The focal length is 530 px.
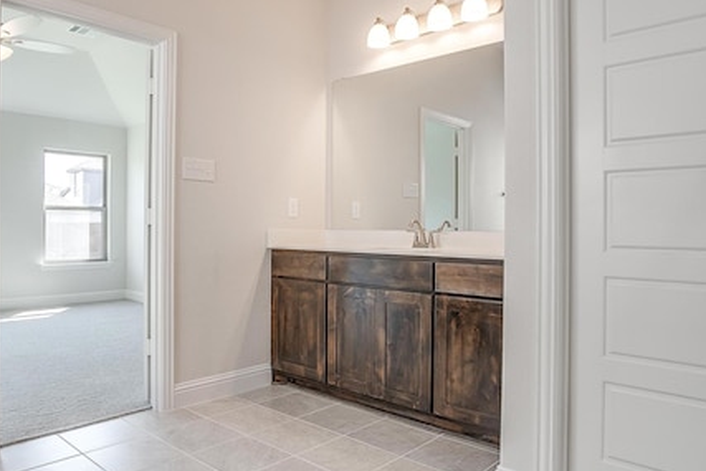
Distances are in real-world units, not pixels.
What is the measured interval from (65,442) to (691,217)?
2.58 metres

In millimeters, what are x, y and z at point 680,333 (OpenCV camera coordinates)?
(985, 295, 1720)

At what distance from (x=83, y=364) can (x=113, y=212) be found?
3.81m

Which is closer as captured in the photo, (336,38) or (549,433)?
(549,433)

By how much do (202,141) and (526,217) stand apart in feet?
5.92

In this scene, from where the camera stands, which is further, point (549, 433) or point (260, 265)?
point (260, 265)

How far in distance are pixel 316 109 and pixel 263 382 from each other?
71.7 inches

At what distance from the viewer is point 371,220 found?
3484 millimetres

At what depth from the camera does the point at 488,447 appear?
2.47 metres

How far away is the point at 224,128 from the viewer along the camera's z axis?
9.89ft

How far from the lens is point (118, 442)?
2.32m

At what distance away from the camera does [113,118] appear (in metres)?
6.67

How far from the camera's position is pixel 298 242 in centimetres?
346

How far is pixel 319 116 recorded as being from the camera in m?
3.63

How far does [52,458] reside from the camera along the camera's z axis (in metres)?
2.13

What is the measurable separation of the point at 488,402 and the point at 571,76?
138 cm

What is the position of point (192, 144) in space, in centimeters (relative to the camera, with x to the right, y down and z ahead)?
(-88, -50, 285)

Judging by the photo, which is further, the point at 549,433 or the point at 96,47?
the point at 96,47

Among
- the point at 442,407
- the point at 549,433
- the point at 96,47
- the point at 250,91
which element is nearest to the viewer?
the point at 549,433

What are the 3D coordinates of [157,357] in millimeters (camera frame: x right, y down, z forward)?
(-1030, 643, 2724)

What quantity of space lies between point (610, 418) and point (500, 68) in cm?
182

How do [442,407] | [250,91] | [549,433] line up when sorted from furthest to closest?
1. [250,91]
2. [442,407]
3. [549,433]

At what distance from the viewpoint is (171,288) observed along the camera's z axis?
9.01 ft
